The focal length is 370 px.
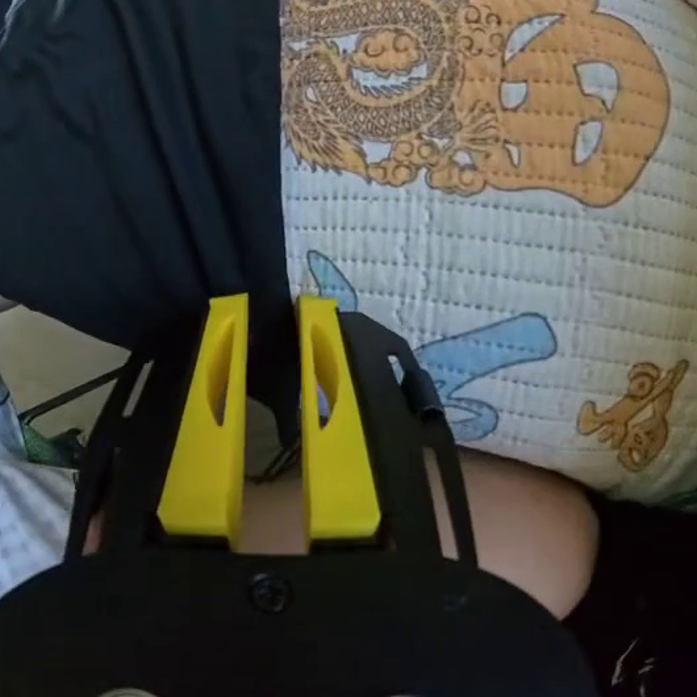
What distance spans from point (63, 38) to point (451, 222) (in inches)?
11.07

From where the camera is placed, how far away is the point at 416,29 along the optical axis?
0.114 m

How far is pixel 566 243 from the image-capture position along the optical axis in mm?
124

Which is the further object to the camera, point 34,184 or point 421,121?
point 34,184

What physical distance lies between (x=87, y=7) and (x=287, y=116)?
0.186 metres

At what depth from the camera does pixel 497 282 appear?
133 millimetres

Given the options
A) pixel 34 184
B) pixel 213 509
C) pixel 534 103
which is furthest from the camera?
pixel 34 184

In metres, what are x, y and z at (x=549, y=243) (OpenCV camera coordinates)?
(0.076, -0.036, 0.126)

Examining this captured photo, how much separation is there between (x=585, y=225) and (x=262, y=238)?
0.133 meters

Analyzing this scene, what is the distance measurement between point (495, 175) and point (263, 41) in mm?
117

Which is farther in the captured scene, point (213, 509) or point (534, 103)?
point (534, 103)

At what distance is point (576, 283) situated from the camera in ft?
0.413

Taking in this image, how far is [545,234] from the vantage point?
4.93 inches

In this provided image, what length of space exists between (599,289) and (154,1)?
0.841 ft

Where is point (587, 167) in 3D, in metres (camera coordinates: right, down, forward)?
(0.092, -0.063, 0.114)

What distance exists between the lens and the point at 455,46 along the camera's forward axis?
0.372 ft

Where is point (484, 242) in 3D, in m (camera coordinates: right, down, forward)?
(0.052, -0.038, 0.132)

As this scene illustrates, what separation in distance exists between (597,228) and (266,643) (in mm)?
154

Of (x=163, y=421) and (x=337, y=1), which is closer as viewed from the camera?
(x=163, y=421)

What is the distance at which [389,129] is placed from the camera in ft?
0.428

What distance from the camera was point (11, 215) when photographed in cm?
20.1

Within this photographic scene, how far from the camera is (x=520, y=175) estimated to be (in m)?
0.122

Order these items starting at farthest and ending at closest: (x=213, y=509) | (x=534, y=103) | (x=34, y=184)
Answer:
(x=34, y=184), (x=534, y=103), (x=213, y=509)
